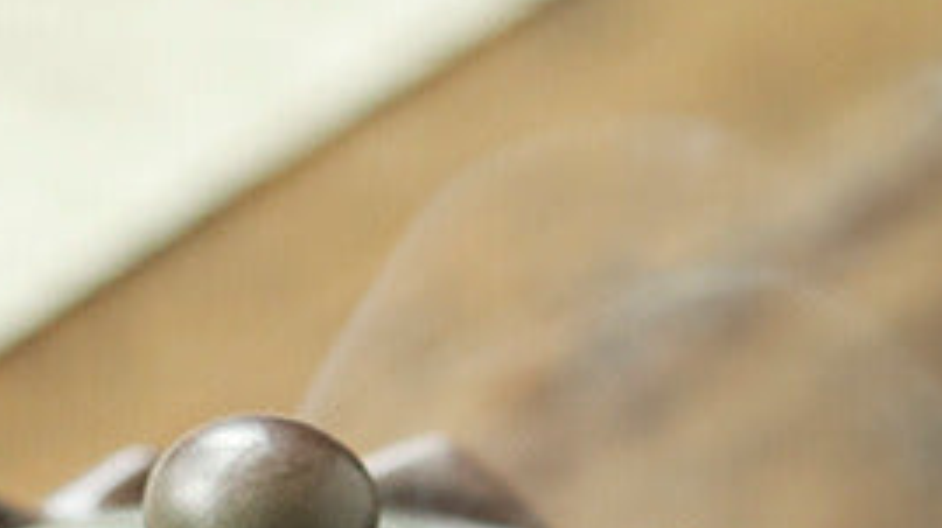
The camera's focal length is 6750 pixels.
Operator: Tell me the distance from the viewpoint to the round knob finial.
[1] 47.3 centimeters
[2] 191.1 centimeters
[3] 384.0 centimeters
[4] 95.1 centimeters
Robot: [1]
